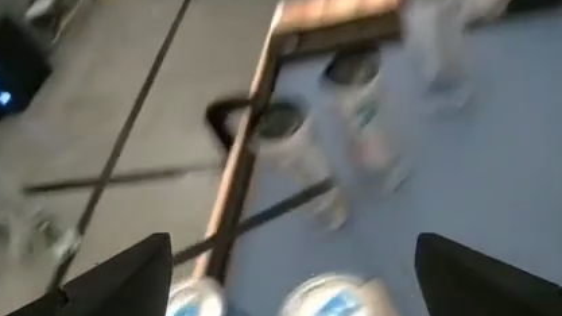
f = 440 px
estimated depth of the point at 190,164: 2047 mm
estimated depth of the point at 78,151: 2452 mm
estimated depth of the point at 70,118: 2777 mm
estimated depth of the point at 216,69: 2574 mm
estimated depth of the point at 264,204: 552 mm
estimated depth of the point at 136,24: 3440 mm
